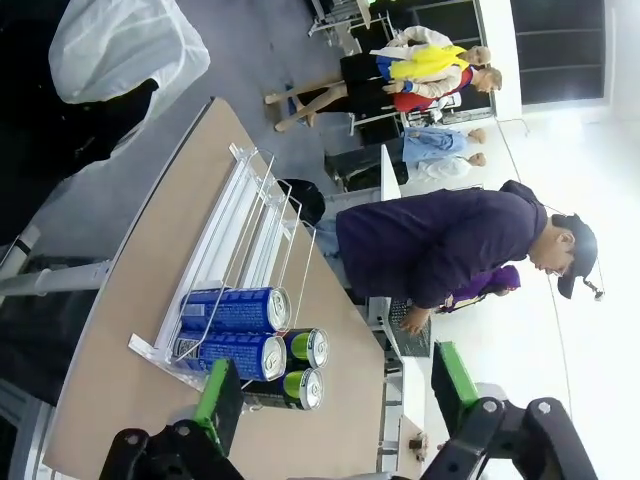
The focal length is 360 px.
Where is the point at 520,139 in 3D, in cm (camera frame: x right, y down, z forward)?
(357.2, -220.8, 578.7)

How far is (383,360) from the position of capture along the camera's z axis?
1400 mm

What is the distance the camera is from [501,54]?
4396 mm

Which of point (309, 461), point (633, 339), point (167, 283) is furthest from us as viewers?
point (633, 339)

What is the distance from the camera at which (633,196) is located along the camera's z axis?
13.637 feet

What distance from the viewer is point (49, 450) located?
0.234 metres

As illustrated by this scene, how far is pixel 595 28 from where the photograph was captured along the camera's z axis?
3.543 meters

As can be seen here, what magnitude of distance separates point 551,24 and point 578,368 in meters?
4.914

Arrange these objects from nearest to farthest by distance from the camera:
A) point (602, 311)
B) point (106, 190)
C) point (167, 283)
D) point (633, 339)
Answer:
point (167, 283)
point (106, 190)
point (633, 339)
point (602, 311)

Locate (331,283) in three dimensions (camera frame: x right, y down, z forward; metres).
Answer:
(0.011, 0.066, 0.960)

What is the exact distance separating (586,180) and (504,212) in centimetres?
535.1

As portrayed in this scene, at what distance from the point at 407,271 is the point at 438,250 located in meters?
0.136

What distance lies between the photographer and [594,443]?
124.11 inches

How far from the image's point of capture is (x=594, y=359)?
3.781 m

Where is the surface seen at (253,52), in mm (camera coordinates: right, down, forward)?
(-586, -1638, 2510)

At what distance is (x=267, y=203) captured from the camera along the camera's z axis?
2.242 ft

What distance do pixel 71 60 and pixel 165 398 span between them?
2.265 ft

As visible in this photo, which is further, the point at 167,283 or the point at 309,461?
the point at 309,461

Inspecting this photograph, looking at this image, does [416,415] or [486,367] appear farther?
[486,367]

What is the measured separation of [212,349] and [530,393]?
484.2 cm

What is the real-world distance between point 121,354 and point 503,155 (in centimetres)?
612.2

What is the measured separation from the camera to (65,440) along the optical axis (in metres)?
0.254

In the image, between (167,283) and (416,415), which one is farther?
(416,415)
